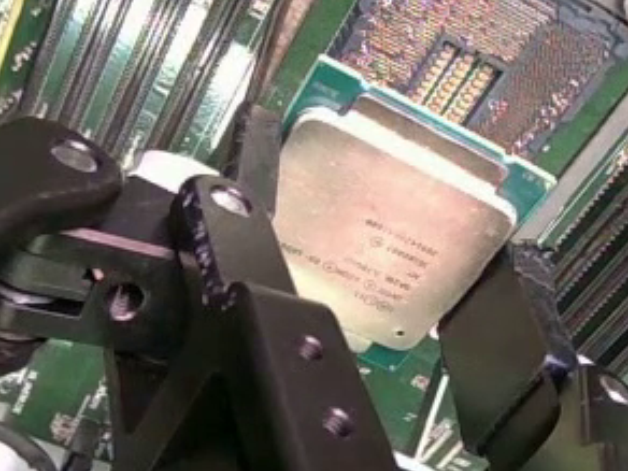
- Could you estimate how far the cpu @ (396, 237) is from the camera?
- ~14.7 centimetres
- From the camera, how far is the surface at (590, 383)?
- ~11.6 centimetres
- From the camera, how far is the surface at (108, 222)?
- ~10.9 centimetres
- Report the point-to-point distance between the cpu @ (396, 237) and the surface at (108, 222).
- ~5.6 centimetres
- What's the range from the camera to the surface at (487, 267)?
- ~15.0 centimetres
- Camera distance of the surface at (59, 457)?
- ~23.0 centimetres
- Checking: how far is the surface at (611, 13) from my camera right now?
- ~16.5 centimetres
